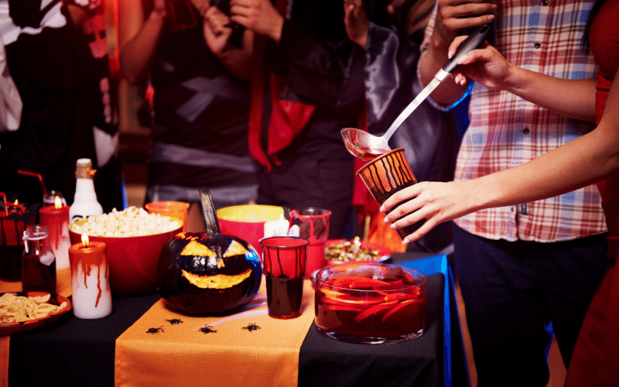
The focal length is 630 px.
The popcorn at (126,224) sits four feet from the camera.
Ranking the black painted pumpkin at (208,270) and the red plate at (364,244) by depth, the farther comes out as the red plate.
